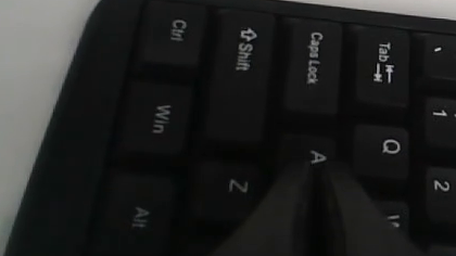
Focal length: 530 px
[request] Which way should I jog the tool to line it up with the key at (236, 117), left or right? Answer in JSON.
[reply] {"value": "left"}
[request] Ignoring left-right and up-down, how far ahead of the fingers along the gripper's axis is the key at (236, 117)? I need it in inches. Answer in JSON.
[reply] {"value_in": 1.0}
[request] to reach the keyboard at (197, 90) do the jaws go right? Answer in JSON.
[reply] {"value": false}
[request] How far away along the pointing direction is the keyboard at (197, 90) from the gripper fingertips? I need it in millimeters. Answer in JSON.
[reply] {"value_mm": 30}
